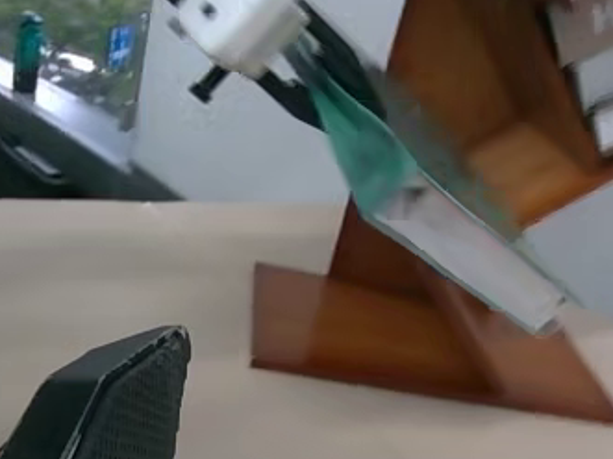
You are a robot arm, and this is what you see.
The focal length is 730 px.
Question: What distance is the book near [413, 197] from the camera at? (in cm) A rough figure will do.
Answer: About 37 centimeters

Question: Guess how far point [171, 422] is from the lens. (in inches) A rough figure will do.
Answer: About 4 inches

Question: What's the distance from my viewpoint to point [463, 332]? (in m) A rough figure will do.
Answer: About 0.54 meters

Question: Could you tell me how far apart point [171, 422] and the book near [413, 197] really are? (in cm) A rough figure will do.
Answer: About 29 centimeters

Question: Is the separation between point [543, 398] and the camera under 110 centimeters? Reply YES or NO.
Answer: YES

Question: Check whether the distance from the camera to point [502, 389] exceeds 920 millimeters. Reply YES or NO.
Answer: NO

